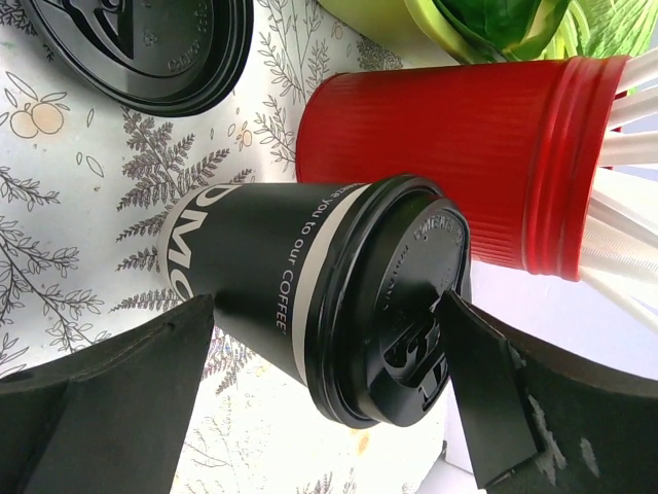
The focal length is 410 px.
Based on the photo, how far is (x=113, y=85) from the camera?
149mm

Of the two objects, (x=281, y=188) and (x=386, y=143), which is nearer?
(x=281, y=188)

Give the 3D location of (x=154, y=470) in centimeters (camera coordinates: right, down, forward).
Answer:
(-4.4, 5.5, 10.0)

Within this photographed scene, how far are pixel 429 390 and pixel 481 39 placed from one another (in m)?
0.16

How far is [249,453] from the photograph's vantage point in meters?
0.26

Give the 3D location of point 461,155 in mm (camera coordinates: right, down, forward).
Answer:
(60, -43, 183)

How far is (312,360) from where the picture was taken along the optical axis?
11.4 cm

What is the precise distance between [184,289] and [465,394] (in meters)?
0.12

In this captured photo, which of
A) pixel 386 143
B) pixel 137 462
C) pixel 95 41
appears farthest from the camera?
pixel 386 143

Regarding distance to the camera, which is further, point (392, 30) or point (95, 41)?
point (392, 30)

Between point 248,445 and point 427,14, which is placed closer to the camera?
point 427,14

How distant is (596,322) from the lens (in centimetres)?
47.1

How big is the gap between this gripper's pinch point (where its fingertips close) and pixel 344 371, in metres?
0.04

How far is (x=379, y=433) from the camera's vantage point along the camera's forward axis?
1.400ft

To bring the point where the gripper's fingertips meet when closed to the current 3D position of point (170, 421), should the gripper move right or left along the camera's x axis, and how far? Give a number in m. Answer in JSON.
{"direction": "left", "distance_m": 0.042}

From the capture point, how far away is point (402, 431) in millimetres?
480

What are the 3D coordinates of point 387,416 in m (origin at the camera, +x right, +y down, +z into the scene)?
(0.018, 0.050, 0.123)

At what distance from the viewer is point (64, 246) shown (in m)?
0.15

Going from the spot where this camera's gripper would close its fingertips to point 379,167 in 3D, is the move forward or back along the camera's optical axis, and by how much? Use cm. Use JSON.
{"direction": "forward", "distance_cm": 6.1}

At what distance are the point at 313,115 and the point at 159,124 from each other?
0.305 ft

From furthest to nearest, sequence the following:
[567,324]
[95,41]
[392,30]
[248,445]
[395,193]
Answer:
[567,324], [248,445], [392,30], [95,41], [395,193]

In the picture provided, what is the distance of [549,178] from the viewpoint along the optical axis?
162mm

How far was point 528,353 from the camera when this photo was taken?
8.9 centimetres

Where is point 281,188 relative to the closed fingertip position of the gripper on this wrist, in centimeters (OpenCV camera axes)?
(-1.7, -4.3, 0.4)

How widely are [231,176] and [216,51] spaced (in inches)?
2.28

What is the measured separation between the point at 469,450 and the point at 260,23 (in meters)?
0.21

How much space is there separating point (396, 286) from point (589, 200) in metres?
0.10
